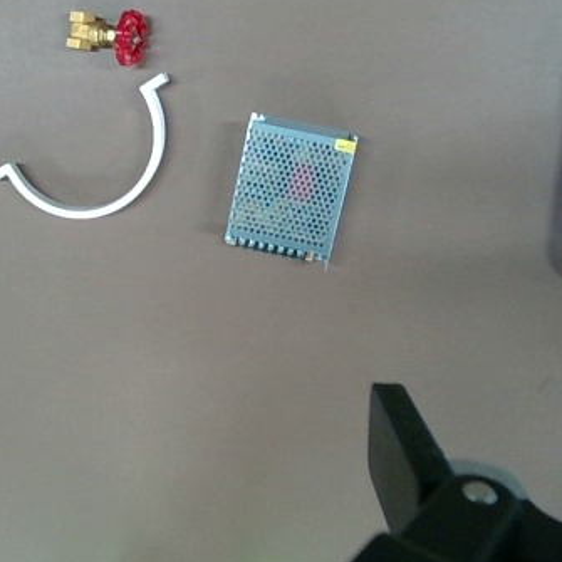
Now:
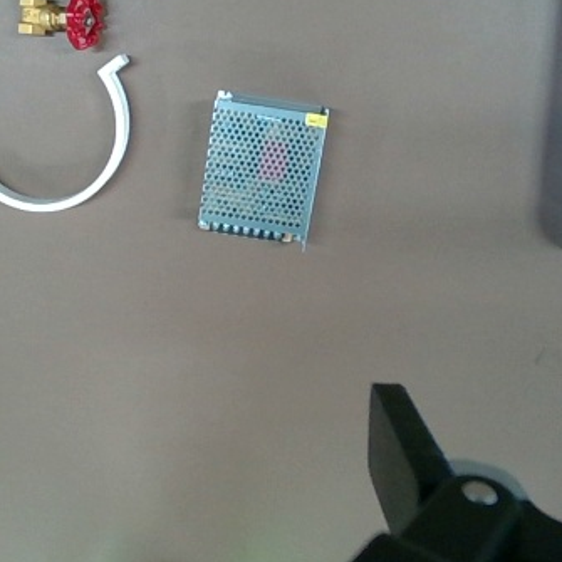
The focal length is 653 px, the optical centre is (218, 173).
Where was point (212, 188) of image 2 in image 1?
[242, 205]
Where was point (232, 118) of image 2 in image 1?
[266, 139]
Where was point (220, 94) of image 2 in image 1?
[254, 116]
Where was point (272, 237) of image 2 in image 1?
[296, 255]
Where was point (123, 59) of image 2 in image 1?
[163, 77]
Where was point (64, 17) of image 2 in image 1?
[112, 34]
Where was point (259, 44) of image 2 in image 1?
[293, 71]
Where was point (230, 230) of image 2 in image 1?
[256, 246]
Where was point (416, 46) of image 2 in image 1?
[442, 81]
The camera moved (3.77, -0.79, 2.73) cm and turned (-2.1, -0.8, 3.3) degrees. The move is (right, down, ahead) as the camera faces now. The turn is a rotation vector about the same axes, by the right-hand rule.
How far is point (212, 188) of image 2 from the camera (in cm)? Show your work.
In image 1: (242, 205)
Lens distortion: small
With the camera's turn undone = (242, 205) rotated by (2.1, 0.8, -3.3) degrees = (252, 179)
Shift in x = 252 − 212 = 40 px
Pixels from centre = 252 − 218 = 34 px
Depth = (focal length × move right − pixels from centre × move ahead) ÷ shift = (653 × 3.77 − 34 × 2.73) ÷ 40 = (2461.81 − 92.82) ÷ 40 = 2368.99 ÷ 40 = 59.2 cm
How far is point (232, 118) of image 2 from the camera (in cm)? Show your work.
In image 1: (266, 139)
Lens distortion: small
With the camera's turn undone = (266, 139) rotated by (2.1, 0.8, -3.3) degrees = (273, 112)
Shift in x = 273 − 232 = 41 px
Pixels from centre = 273 − 218 = 55 px
Depth = (focal length × move right − pixels from centre × move ahead) ÷ shift = (653 × 3.77 − 55 × 2.73) ÷ 41 = (2461.81 − 150.15) ÷ 41 = 2311.66 ÷ 41 = 56.4 cm
